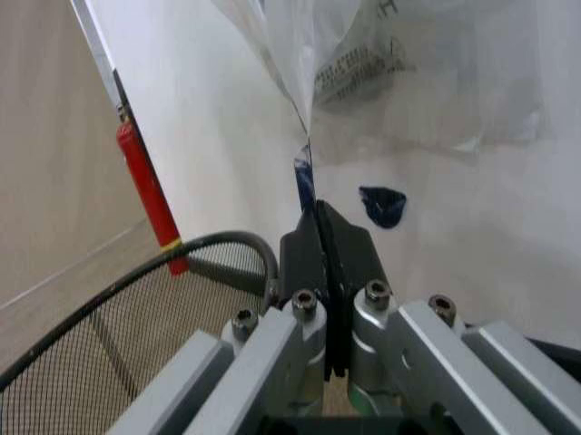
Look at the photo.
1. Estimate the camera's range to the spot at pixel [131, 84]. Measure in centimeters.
81.8 cm
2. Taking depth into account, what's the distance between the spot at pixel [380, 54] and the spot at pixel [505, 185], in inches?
6.4 in
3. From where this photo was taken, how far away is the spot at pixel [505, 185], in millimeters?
291 mm
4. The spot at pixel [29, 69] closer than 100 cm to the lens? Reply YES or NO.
NO
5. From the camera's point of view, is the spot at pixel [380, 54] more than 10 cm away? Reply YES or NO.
YES
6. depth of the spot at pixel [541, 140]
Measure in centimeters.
25.8 cm
